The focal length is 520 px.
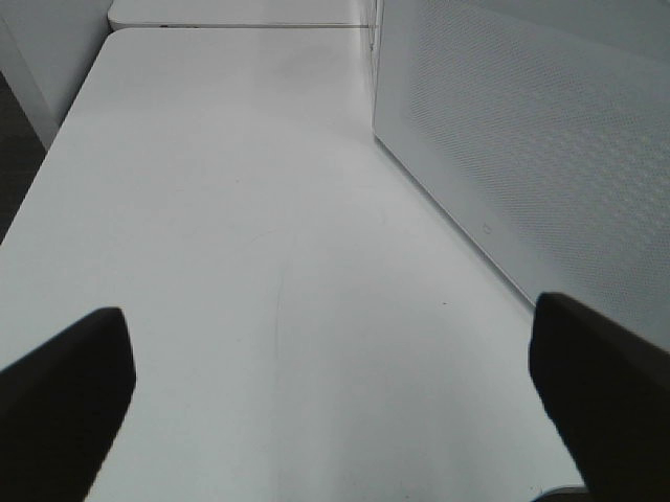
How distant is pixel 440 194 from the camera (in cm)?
47.0

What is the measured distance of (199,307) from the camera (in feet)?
1.349

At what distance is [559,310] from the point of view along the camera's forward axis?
10.9 centimetres

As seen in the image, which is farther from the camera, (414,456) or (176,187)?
(176,187)

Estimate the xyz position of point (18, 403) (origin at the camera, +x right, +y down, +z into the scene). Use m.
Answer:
(-0.048, 0.027, 0.080)

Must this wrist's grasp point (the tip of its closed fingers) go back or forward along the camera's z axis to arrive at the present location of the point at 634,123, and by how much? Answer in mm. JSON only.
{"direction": "forward", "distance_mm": 149}

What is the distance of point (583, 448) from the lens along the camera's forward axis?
0.338 feet

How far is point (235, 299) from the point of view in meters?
0.416

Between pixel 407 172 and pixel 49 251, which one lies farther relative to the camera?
pixel 407 172

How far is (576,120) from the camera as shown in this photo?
303mm

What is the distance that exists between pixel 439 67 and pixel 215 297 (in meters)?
0.254

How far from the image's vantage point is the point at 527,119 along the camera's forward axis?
1.108 feet

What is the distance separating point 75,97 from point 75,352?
0.614 meters

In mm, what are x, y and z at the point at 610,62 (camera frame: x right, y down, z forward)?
(143, -86, 270)

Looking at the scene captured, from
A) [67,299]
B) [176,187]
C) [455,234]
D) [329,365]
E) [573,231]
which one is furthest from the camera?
[176,187]

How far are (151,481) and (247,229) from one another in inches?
8.38

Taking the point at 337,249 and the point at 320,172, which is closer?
the point at 337,249

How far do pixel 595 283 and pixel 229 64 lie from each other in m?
0.490

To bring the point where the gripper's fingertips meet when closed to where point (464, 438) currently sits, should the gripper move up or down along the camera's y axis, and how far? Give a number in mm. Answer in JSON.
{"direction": "down", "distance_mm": 108}

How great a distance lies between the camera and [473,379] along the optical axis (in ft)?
1.220

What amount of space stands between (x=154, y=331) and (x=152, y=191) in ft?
0.511

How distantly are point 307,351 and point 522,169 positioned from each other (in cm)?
20.2

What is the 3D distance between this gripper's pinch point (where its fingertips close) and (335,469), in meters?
0.244

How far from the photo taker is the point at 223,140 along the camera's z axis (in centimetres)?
54.7

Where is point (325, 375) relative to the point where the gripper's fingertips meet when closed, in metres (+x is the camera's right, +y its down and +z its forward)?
(-0.006, 0.075, 0.252)

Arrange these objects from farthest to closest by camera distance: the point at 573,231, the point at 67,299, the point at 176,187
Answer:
the point at 176,187, the point at 67,299, the point at 573,231

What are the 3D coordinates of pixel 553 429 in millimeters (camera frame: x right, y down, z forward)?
(147, 135, 349)
